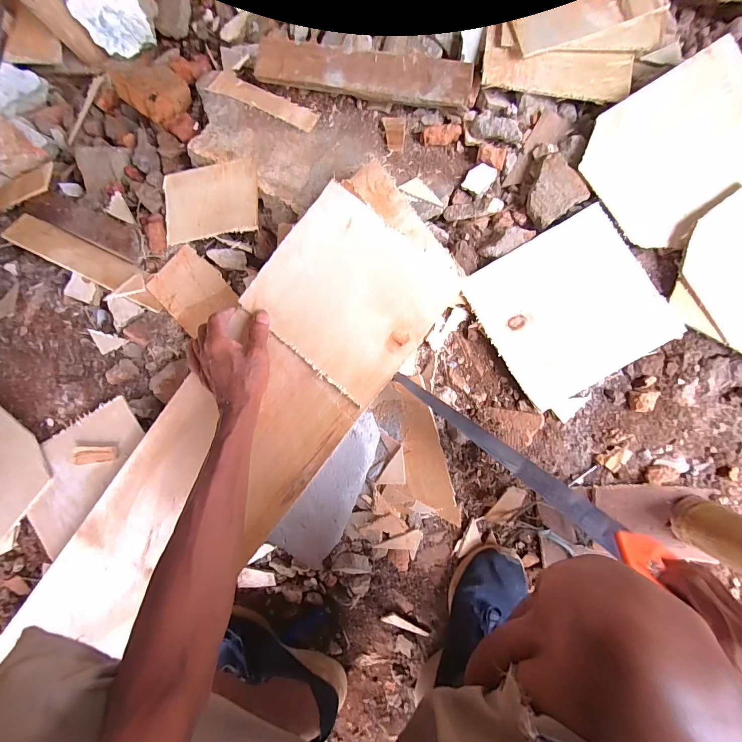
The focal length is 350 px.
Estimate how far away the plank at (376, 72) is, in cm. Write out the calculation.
Endpoints: (255, 61), (472, 87)
Real size ≈ 33.4 cm
Size in pixels = √((472 − 255)² + (87 − 61)²) = 219 px
Depth = focal length × real size / size in pixels = 350 × 33.4 / 219 = 53.4 cm
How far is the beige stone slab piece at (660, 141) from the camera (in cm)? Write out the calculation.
Endpoints: (578, 169), (741, 63)
Real size ≈ 26.4 cm
Size in pixels = √((741 − 578)² + (169 − 63)²) = 194 px
Depth = focal length × real size / size in pixels = 350 × 26.4 / 194 = 47.6 cm
